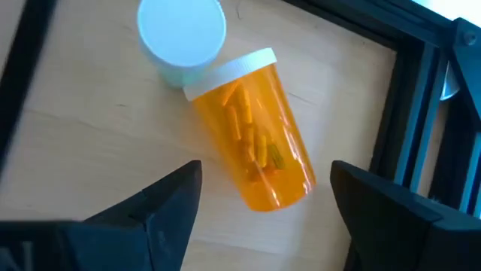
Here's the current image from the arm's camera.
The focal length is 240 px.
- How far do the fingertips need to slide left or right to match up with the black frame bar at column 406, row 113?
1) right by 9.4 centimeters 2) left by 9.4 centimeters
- 1) right by 9.4 centimeters
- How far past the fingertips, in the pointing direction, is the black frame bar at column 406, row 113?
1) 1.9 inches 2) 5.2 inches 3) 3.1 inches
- 1) 1.9 inches
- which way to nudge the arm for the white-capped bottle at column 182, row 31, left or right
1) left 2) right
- 1) left
